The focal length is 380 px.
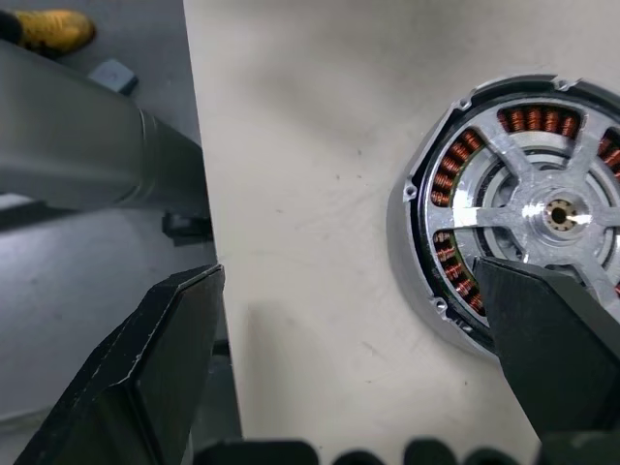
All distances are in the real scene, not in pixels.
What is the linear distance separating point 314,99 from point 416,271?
0.074 m

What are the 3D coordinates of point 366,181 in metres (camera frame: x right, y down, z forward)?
(0.022, -0.020, 0.141)

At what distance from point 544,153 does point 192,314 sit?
0.391 ft

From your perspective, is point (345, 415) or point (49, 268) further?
point (49, 268)

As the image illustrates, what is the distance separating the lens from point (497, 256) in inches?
4.46

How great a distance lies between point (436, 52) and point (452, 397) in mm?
129

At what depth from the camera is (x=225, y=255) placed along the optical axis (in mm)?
135

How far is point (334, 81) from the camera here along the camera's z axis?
14.6 cm

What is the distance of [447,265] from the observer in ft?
0.410

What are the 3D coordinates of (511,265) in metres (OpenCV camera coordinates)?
(0.048, 0.007, 0.089)

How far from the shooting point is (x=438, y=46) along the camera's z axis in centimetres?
14.8

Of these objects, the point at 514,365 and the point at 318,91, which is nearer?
the point at 514,365

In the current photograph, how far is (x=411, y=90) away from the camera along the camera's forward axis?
146 millimetres

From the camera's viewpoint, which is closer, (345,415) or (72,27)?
(345,415)

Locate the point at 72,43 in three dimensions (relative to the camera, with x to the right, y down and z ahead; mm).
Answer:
(-540, -443, 866)

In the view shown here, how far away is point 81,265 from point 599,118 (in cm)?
91.8

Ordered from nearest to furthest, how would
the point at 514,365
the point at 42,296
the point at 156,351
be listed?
1. the point at 156,351
2. the point at 514,365
3. the point at 42,296

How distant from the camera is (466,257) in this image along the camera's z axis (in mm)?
120

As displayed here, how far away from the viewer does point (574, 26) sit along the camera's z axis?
0.153 metres

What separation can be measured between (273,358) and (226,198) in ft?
0.193

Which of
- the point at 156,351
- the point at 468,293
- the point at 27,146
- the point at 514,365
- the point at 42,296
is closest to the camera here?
the point at 156,351

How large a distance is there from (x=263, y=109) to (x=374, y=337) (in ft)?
0.302

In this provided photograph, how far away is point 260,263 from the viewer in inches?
5.33
